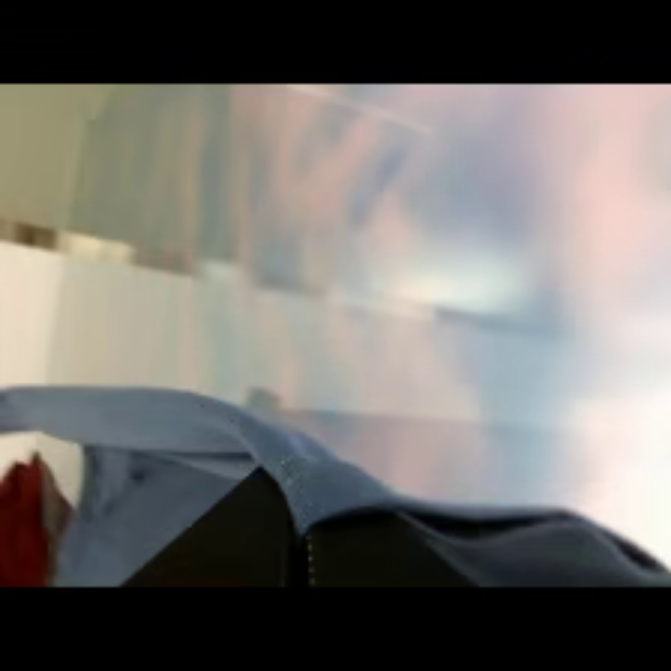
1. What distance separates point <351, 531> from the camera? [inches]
5.5 inches
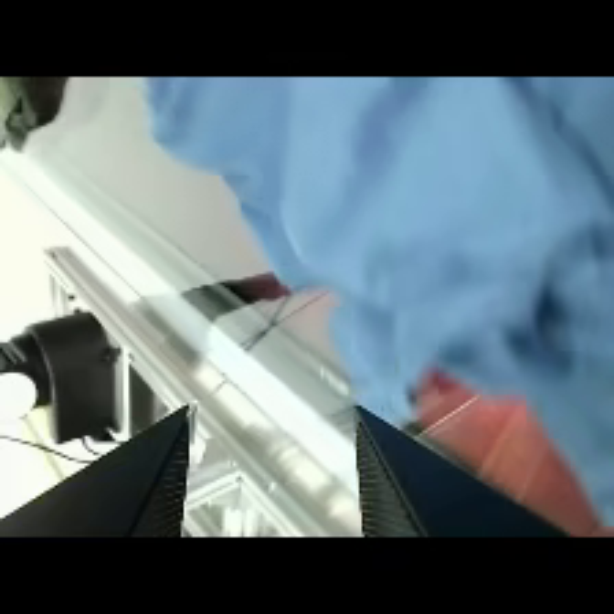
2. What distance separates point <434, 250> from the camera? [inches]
12.1 inches
